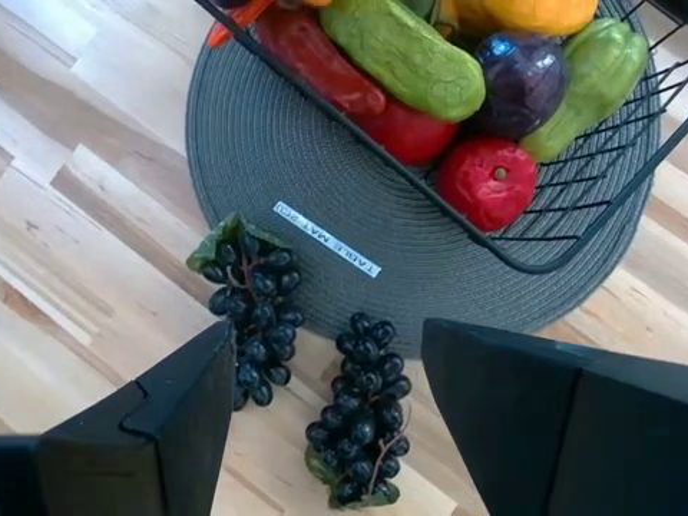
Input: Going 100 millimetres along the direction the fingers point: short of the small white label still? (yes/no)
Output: Yes
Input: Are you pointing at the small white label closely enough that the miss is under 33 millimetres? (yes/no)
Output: No
